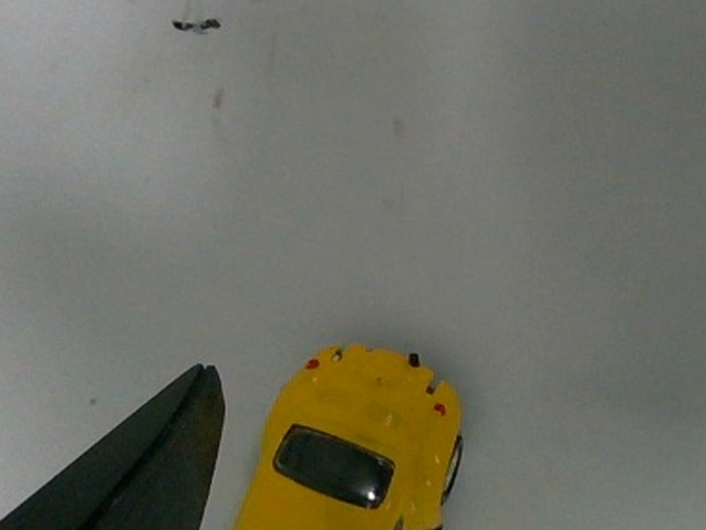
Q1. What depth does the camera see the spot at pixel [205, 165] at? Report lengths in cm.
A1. 20.5

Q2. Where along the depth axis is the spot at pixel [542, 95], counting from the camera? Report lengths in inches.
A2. 6.8

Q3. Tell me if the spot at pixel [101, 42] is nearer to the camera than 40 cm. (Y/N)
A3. Y.

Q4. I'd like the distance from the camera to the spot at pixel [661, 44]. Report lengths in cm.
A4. 16.4

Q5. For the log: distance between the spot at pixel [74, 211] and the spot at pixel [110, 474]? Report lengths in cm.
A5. 15.2

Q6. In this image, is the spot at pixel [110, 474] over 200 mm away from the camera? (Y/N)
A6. N.

